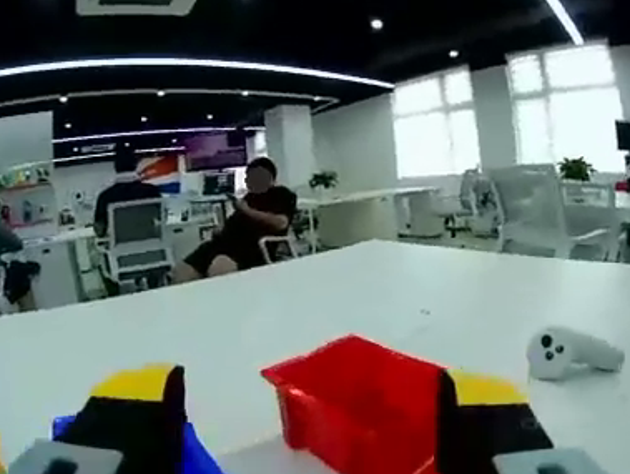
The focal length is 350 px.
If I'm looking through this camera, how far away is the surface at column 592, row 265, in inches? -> 26.1 inches
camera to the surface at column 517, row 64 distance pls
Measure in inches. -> 154.5 inches
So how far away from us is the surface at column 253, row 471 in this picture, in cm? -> 26.3 centimetres
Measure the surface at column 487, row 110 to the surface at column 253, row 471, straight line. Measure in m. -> 5.226 metres
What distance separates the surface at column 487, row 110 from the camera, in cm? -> 436.7 centimetres
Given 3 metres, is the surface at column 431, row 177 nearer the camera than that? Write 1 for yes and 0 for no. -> 0
